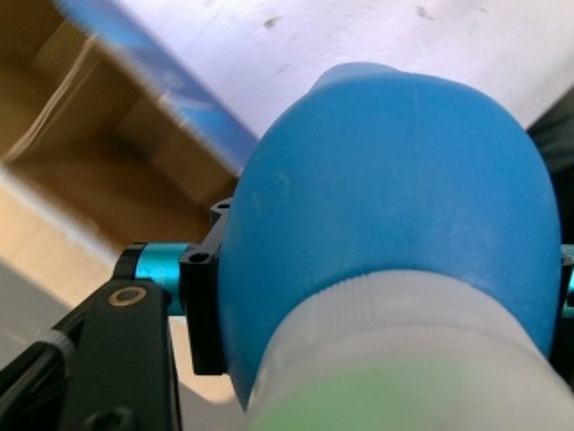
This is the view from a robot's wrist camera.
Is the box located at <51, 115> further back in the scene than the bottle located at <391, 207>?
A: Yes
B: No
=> A: Yes
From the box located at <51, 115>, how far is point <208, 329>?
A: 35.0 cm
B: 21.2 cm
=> B: 21.2 cm
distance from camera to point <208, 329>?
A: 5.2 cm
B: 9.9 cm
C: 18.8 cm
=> B: 9.9 cm
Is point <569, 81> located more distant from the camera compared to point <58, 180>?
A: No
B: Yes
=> B: Yes
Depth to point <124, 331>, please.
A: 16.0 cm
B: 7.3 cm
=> B: 7.3 cm
